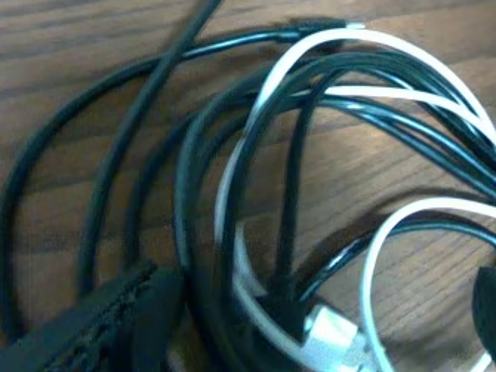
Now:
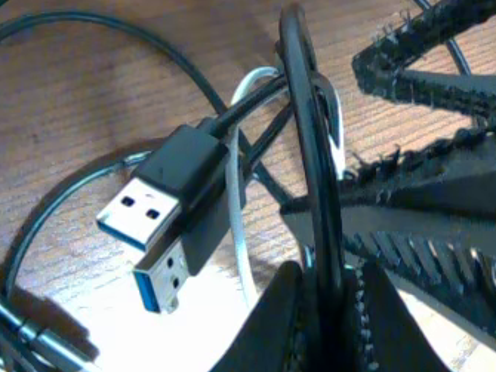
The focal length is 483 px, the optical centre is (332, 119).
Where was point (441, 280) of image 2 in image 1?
moved
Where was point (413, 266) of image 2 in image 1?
moved
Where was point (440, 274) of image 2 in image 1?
moved
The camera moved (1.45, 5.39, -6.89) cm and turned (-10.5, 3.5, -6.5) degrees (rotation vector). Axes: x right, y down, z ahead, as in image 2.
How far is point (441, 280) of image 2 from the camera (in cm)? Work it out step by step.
In image 1: it moved, so can't triangulate
Depth by eye ≈ 11.5 cm
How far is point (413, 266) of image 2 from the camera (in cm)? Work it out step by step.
In image 1: it moved, so can't triangulate
Depth by eye ≈ 11.6 cm
